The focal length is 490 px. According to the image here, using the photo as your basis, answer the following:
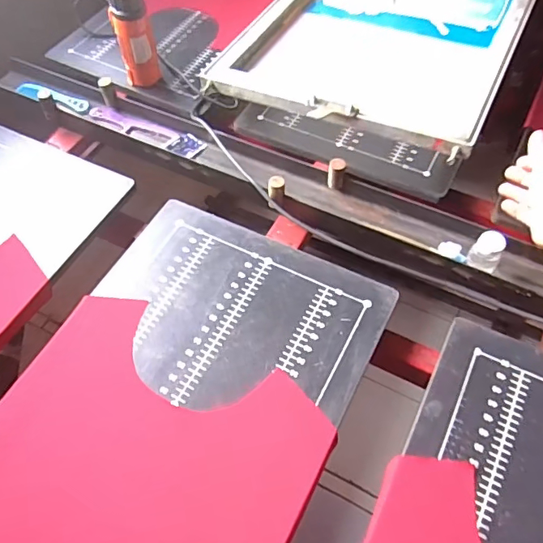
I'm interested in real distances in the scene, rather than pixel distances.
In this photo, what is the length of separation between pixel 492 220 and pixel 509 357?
251 millimetres

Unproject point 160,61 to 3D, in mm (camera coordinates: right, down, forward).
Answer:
(-238, -448, 1045)

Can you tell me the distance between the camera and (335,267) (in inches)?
29.12

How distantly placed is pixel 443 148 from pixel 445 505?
49.7 cm

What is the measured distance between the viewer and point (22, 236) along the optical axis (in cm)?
79.8

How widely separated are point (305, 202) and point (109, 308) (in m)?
0.340

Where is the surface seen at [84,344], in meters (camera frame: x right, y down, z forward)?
(-0.260, 0.101, 0.672)

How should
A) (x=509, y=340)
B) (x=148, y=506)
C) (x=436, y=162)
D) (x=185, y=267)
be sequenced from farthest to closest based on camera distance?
(x=436, y=162), (x=185, y=267), (x=509, y=340), (x=148, y=506)

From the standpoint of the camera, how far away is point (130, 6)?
868mm

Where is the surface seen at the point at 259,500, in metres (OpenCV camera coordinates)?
(-0.014, 0.265, 0.561)

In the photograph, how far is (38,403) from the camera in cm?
62.9

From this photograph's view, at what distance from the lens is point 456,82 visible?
84.9 centimetres

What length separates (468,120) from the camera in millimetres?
762

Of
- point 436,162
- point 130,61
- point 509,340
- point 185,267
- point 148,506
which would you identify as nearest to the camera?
point 148,506

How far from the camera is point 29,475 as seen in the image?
23.21 inches

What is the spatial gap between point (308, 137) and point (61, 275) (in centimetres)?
48.9

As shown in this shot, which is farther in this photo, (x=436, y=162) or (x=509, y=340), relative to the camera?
(x=436, y=162)

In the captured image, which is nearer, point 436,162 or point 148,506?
point 148,506

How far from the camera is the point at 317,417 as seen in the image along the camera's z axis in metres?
0.606

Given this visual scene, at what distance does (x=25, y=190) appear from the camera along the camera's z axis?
2.828 feet

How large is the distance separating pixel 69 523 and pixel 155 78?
0.813 m

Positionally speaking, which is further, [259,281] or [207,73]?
[207,73]

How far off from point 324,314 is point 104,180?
0.454m
